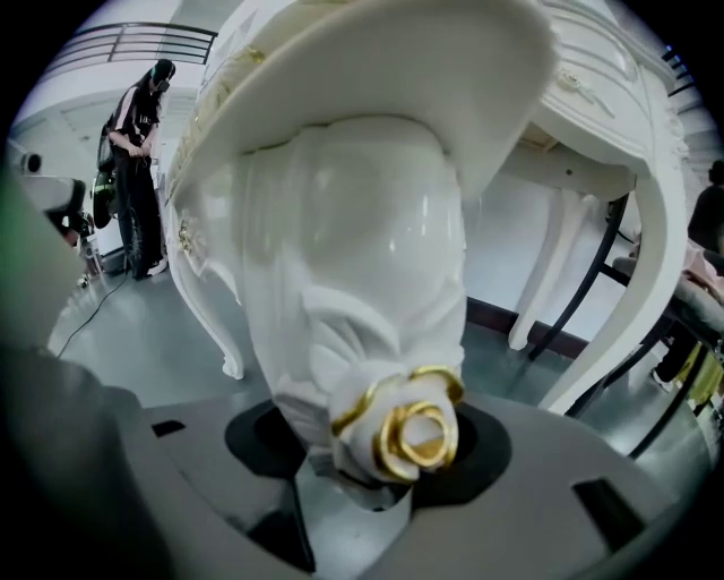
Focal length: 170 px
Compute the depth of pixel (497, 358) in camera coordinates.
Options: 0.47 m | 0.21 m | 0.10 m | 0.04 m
0.47 m
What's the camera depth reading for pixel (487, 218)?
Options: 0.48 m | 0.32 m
0.48 m
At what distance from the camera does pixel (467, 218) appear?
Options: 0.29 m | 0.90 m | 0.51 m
0.51 m
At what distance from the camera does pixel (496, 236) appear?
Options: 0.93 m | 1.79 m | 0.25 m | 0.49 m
0.49 m
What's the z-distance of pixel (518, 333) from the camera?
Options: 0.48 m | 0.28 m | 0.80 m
0.48 m
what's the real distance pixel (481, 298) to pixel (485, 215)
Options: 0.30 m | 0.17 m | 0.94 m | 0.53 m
0.30 m
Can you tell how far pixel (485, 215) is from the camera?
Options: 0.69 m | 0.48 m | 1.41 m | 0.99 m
0.48 m
